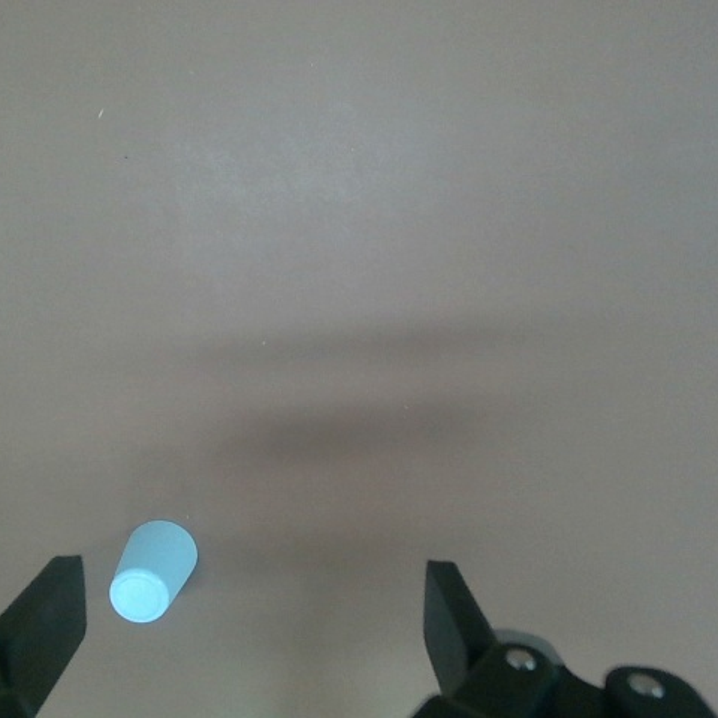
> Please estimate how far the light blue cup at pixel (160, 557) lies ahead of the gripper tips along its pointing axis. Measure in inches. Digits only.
14.8
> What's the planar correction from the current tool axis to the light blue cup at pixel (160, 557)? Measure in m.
left: 0.118, down: 0.173
